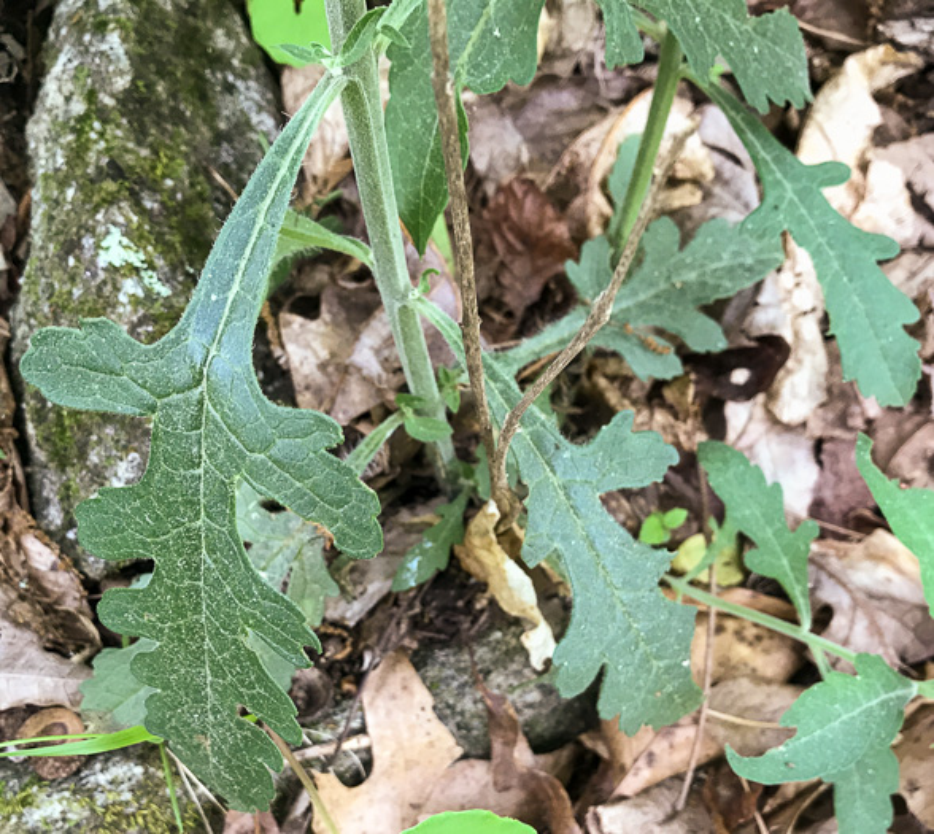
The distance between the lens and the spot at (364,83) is nine inches.
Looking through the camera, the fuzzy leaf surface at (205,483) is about eight inches away.
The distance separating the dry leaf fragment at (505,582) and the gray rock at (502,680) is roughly one inch.
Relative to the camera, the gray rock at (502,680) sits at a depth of eleven inches.
